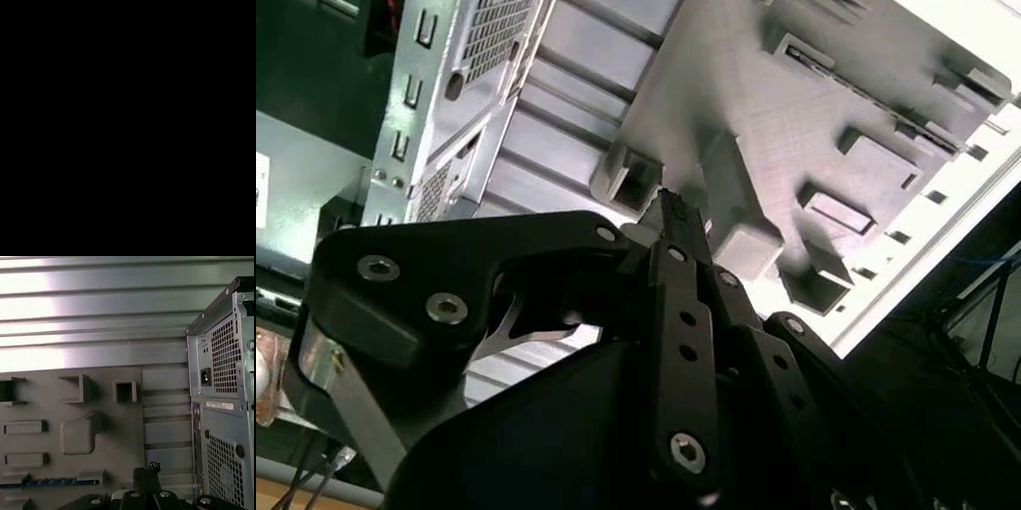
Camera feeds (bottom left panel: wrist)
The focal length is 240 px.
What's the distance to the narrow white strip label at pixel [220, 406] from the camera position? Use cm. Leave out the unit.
23.7
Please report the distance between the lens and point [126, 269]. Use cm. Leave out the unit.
36.5
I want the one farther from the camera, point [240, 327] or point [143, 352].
point [143, 352]
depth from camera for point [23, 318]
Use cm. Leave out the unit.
36.0
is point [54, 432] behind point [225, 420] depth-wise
Yes.
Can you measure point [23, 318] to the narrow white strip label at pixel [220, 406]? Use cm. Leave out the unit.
30.5
